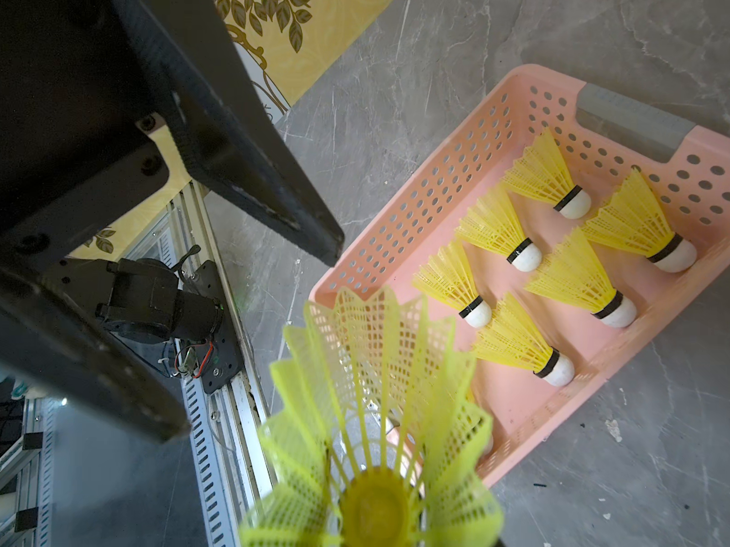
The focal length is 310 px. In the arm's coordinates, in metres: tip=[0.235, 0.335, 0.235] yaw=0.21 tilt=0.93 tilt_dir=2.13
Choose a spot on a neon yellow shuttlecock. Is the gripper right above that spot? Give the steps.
Neon yellow shuttlecock: pixel (628, 224)
Where the gripper would land: (475, 426)
Offset right in the image ≈ 0.141 m
Offset up in the image ≈ 0.141 m
Image right, in the arm's axes = (cos(yaw), sin(yaw)) = (cos(0.21), sin(0.21)) = (0.978, 0.208)
Image up, in the arm's axes = (-sin(yaw), cos(yaw)) = (-0.208, 0.978)
Move = offset right · image right + offset up · image up = 0.141 · (0.978, 0.208) + 0.141 · (-0.208, 0.978) = (0.109, 0.167) m
Target = tip + move = (0.235, 0.335) + (0.109, 0.167) = (0.344, 0.502) m
Distance to move = √(0.109² + 0.167²) = 0.199 m
Lined up (within 0.02 m)? 0.199 ≥ 0.02, so no
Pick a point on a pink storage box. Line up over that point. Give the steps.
Pink storage box: pixel (726, 188)
Where the gripper would land: (475, 426)
Offset right in the image ≈ 0.188 m
Offset up in the image ≈ 0.140 m
Image right, in the arm's axes = (cos(yaw), sin(yaw)) = (cos(0.21), sin(0.21)) = (0.978, 0.208)
Image up, in the arm's axes = (-sin(yaw), cos(yaw)) = (-0.208, 0.978)
Move = offset right · image right + offset up · image up = 0.188 · (0.978, 0.208) + 0.140 · (-0.208, 0.978) = (0.155, 0.176) m
Target = tip + move = (0.235, 0.335) + (0.155, 0.176) = (0.390, 0.511) m
Distance to move = √(0.155² + 0.176²) = 0.235 m
Lined up already (within 0.02 m)? 0.235 ≥ 0.02, so no
